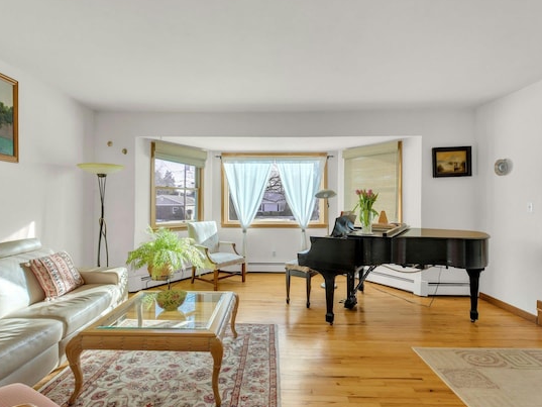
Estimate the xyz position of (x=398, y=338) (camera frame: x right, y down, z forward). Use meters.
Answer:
(1.20, 1.28, 2.97)

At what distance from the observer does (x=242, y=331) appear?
9.91ft

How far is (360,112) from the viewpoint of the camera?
4.40m

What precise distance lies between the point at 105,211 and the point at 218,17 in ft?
10.7

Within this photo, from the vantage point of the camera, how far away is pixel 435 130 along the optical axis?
4352 mm

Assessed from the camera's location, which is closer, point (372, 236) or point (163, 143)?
point (372, 236)

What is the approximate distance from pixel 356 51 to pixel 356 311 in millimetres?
2793

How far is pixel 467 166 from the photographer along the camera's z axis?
4.27 meters

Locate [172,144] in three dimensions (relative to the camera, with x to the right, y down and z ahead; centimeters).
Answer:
(-160, -94, 487)

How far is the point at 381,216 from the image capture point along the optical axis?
376 centimetres

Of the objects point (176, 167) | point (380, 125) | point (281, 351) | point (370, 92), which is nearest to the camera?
point (281, 351)

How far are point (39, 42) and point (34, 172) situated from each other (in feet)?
4.58

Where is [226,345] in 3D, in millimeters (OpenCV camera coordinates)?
(-395, 1257, 2705)

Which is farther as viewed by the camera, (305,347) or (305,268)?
(305,268)

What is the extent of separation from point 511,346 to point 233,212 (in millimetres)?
4281

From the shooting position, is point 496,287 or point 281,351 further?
point 496,287

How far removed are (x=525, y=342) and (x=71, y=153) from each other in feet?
17.6

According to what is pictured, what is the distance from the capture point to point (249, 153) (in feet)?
18.6

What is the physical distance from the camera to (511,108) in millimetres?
3776

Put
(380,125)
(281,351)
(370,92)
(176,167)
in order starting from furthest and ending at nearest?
(176,167) → (380,125) → (370,92) → (281,351)

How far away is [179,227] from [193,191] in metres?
0.76

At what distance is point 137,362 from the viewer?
8.02 feet

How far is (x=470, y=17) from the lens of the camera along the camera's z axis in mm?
2189
